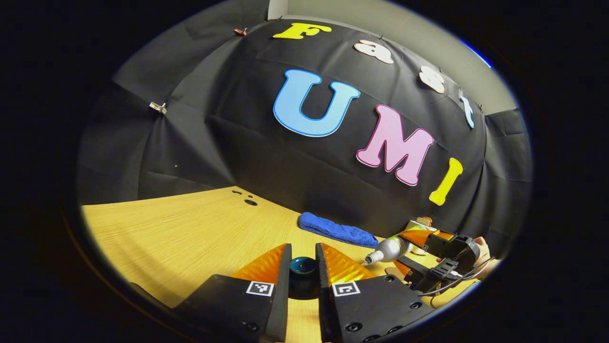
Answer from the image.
camera depth of point x=211, y=219: 11.4 in
point x=230, y=84 depth from viewpoint: 21.1 in
point x=230, y=84 / point x=198, y=170 distance: 19.1 in
point x=198, y=170 z distance from camera: 22.9 in
point x=378, y=164 depth from viewpoint: 24.9 in
